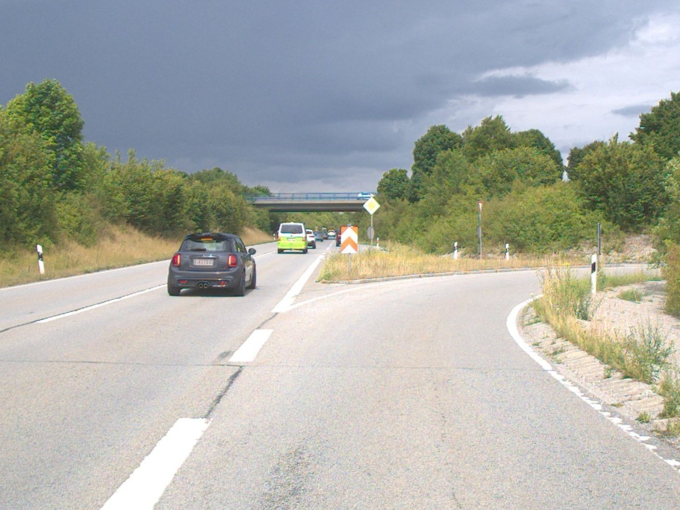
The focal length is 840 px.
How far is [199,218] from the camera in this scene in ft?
259

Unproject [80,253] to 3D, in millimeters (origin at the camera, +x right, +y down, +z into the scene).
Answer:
(-11797, -44, 38990)

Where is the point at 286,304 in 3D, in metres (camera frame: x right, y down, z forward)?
(-1.09, 0.97, 17.49)

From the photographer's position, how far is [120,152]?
60.5 metres

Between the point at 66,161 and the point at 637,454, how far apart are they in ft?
140

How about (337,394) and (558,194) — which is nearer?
(337,394)

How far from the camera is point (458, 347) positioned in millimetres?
11116

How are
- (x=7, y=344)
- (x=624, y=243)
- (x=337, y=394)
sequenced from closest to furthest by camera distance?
(x=337, y=394) → (x=7, y=344) → (x=624, y=243)

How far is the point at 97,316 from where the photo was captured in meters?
14.7

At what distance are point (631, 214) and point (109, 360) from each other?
139ft

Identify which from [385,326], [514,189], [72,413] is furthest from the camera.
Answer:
[514,189]

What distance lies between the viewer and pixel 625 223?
4805 cm

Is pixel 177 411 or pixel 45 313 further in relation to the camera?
pixel 45 313

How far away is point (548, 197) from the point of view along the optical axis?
49.7 meters

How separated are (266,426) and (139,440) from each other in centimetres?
97

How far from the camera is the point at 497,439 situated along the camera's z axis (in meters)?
6.16

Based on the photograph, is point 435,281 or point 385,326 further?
point 435,281

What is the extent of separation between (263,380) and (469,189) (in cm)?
5242

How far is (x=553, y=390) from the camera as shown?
8064mm

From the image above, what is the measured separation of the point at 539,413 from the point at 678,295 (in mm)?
11667

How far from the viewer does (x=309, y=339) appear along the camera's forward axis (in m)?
11.9

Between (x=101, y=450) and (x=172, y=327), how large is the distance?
7.32 meters

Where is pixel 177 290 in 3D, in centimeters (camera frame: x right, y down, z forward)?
(-362, 76, 1908)
